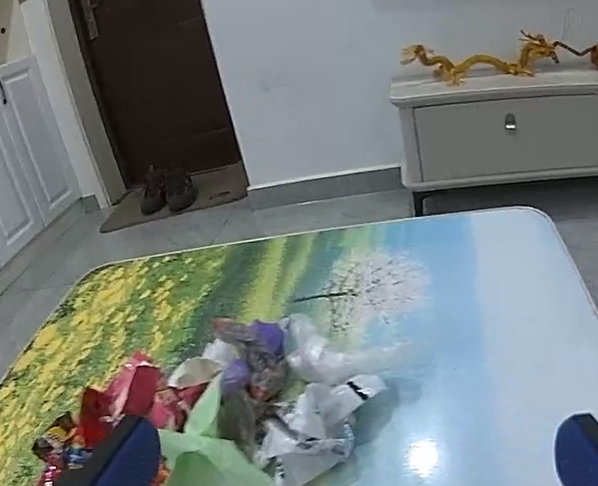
**nearer the camera? point (x=437, y=187) or point (x=299, y=221)**
point (x=437, y=187)

**Looking at this photo, what's the depth of point (x=408, y=358)?**
roughly 1.1 feet

**What distance is point (x=178, y=114) from the camera at?**
roughly 7.9 feet

**how far away is point (x=436, y=421) from the camera in this shot**
roughly 0.9 feet

**Tell me by how much point (x=176, y=72) is farther from the camera than point (x=378, y=181).**
roughly 1.8 feet

**Distance from point (x=378, y=181) to point (x=408, y=358)?**
roughly 4.8 feet

**What is the direct line distance between point (x=299, y=221) and point (x=178, y=114)?**
roughly 3.6 feet

